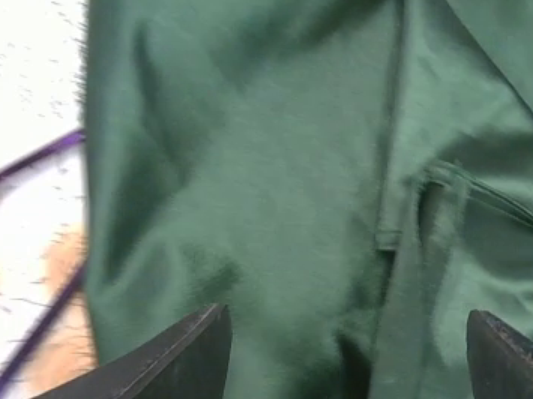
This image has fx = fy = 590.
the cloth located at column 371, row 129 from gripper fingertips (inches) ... 4.0
